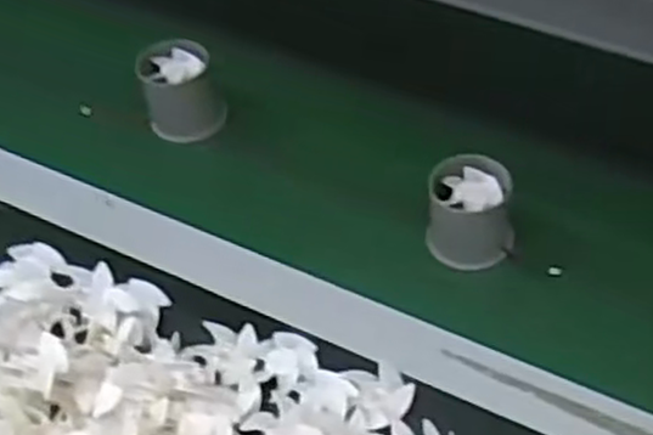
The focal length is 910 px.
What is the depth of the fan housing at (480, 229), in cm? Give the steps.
Endpoints: (469, 153), (469, 271)
Actual span ≈ 7.5 cm
Span in pixels = 271 − 153 = 118 px
Distance from the camera = focal length × actual span ÷ span in pixels = 910 × 7.5 ÷ 118 = 57.8 cm
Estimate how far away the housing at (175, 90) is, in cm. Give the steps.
Endpoints: (167, 39), (196, 141)
Actual span ≈ 7.8 cm
Span in pixels = √((196 − 167)² + (141 − 39)²) = 106 px
Distance from the camera = focal length × actual span ÷ span in pixels = 910 × 7.8 ÷ 106 = 67.0 cm
